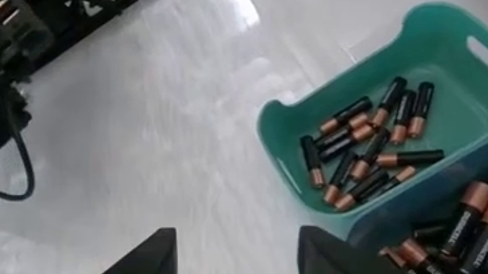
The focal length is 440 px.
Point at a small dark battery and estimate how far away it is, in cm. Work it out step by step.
Position in the image: (393, 92)
Opposite edges: (375, 127), (402, 77)
Span in pixels = sqrt((402 - 375)^2 + (127 - 77)^2) = 57 px
Physical span: about 4.3 cm
Distance = focal length * physical span / span in pixels = 440 * 4.3 / 57 = 33.2 cm
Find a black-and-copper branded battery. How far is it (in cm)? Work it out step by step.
Position in the image: (476, 198)
Opposite edges: (448, 255), (484, 184)
Span in pixels = sqrt((484 - 448)^2 + (255 - 184)^2) = 80 px
Physical span: about 4.9 cm
Distance = focal length * physical span / span in pixels = 440 * 4.9 / 80 = 26.9 cm
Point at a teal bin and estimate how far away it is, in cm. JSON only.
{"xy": [447, 51], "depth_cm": 30.2}
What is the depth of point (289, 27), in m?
0.40
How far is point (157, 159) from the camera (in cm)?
41.2
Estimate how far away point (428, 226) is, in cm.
27.9
